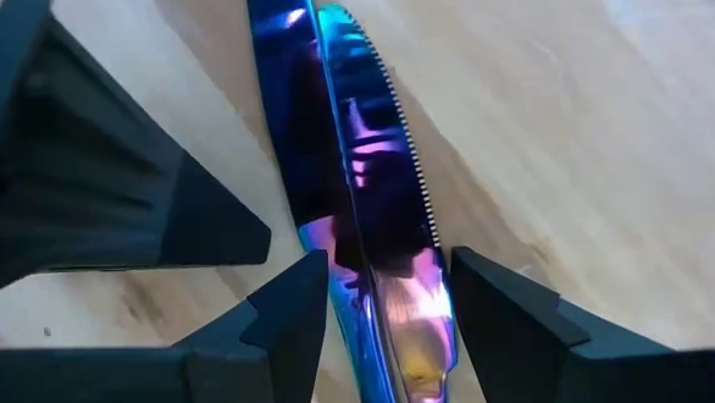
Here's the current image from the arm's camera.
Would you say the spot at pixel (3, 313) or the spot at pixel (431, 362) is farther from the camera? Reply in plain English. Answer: Farther: the spot at pixel (3, 313)
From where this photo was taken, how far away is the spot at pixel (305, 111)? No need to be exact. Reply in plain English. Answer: It's 11 cm away.
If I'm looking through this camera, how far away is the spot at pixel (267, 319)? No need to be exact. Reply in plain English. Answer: Roughly 7 cm.
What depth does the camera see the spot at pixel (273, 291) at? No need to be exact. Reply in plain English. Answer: That's 8 cm.
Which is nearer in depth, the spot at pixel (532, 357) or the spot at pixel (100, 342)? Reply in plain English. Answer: The spot at pixel (532, 357) is closer.
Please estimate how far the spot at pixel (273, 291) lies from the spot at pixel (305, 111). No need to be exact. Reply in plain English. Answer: They're about 5 cm apart.
